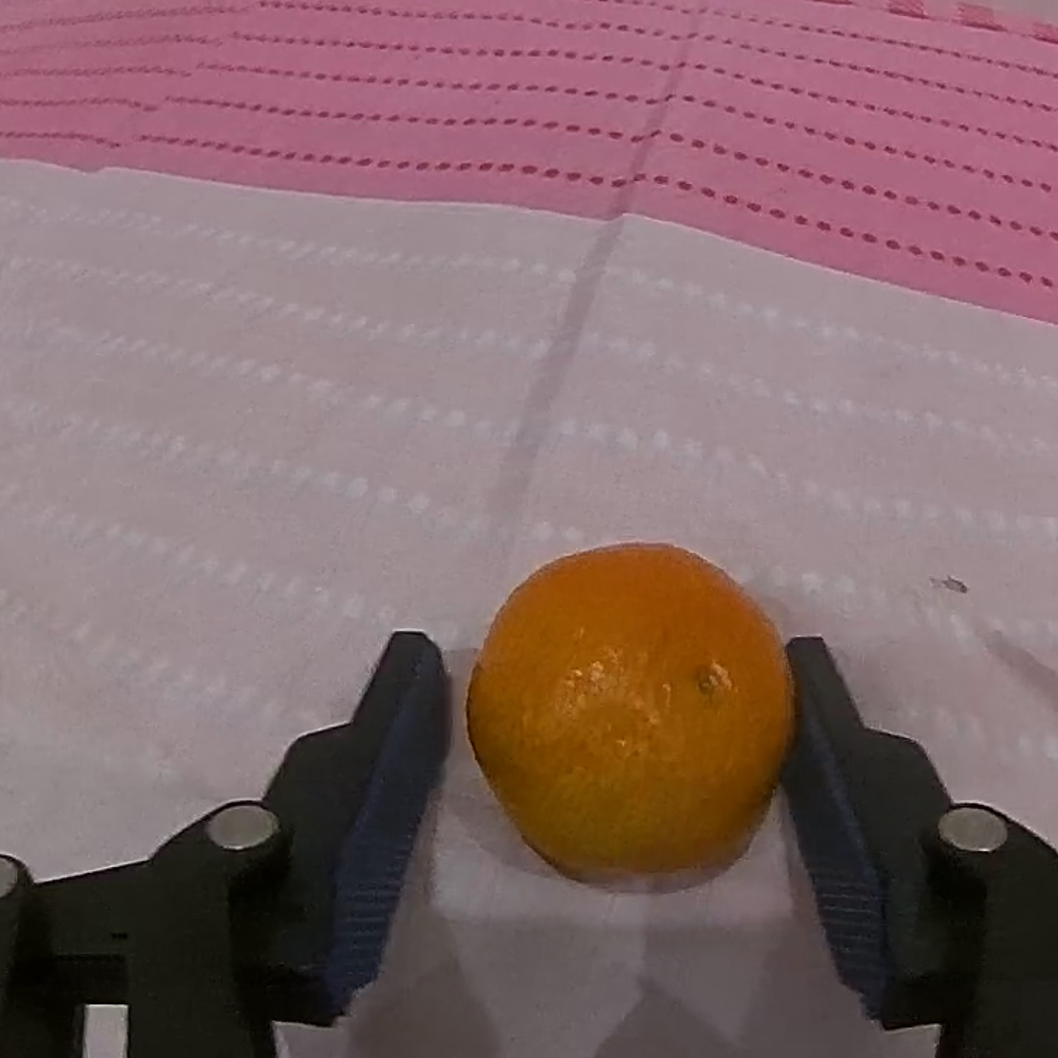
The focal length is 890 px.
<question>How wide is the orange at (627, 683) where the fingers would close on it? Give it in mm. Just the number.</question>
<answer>39</answer>
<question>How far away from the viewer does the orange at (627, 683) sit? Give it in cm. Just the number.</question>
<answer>9.6</answer>
